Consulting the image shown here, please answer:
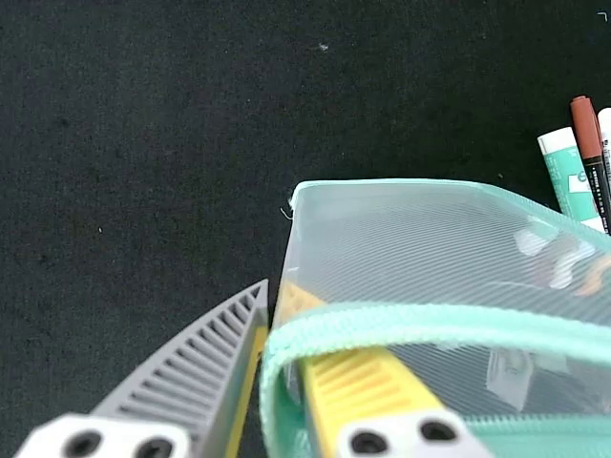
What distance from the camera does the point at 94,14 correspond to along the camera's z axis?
288 millimetres

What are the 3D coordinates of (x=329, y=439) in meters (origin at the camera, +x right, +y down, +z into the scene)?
(0.006, 0.038, 0.077)

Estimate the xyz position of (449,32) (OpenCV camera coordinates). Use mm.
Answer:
(102, -127, 291)

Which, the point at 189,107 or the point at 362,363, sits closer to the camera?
the point at 362,363

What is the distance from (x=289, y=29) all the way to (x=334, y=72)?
41mm

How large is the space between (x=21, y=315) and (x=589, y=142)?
38.0 cm

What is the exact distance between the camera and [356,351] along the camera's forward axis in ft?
0.325

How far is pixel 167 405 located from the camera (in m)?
0.086

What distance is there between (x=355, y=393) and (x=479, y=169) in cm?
23.9

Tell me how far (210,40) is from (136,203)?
11.8 centimetres

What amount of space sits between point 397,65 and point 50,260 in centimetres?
25.9

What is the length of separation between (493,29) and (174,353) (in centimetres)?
29.6

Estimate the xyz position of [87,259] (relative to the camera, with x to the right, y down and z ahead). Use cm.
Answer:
(-13.4, 2.3, 28.1)

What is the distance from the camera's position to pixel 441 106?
0.288 meters

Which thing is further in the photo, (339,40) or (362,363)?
(339,40)

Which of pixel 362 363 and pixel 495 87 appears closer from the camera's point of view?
pixel 362 363

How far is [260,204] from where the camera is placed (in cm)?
28.4

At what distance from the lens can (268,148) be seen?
0.934 feet

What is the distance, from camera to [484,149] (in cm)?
28.8

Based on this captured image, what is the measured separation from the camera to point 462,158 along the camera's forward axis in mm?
287

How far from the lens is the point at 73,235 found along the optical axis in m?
0.281
